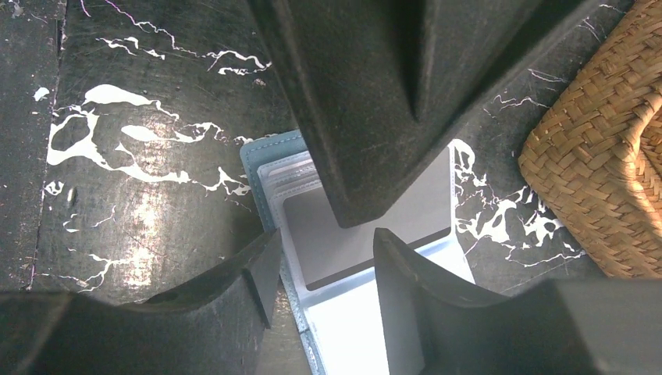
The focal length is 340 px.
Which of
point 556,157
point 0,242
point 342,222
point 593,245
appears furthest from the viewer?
point 593,245

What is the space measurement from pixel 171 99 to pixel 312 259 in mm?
101

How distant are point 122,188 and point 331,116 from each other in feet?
0.438

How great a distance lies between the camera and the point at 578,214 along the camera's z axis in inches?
7.69

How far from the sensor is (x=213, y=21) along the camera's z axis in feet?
0.524

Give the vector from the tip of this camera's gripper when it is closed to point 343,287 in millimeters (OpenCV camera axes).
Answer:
(14, 32, 25)

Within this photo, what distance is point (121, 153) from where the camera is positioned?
15.3 cm

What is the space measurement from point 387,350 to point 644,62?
0.648ft

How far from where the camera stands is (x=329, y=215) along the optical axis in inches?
6.51

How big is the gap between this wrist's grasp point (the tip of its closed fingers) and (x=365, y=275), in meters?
0.046

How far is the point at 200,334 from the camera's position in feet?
0.188

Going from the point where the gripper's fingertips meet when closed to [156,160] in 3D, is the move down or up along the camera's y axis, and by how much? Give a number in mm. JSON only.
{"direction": "up", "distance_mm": 32}

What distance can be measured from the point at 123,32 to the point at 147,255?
10.2 cm

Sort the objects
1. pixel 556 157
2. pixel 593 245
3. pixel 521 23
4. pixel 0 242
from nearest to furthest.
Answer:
1. pixel 521 23
2. pixel 0 242
3. pixel 556 157
4. pixel 593 245

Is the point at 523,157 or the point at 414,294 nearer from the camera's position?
the point at 414,294

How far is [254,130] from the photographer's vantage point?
16.8cm

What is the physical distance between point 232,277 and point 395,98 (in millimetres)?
60

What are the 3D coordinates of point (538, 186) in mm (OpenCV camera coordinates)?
(125, -3, 203)

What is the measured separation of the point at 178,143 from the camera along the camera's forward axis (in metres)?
0.159

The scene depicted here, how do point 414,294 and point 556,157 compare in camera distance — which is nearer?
point 414,294

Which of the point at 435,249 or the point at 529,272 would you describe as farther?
the point at 529,272

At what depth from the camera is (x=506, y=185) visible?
21.1 centimetres

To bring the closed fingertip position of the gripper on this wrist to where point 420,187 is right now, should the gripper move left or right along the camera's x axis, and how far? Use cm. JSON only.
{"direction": "right", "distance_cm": 5.4}

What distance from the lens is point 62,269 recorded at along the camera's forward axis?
0.151 metres

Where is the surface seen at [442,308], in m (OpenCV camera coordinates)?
(0.019, 0.020, 0.057)

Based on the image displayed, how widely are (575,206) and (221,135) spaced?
0.199 m

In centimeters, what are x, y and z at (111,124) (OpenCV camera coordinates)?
(-10.0, -3.0, 15.1)
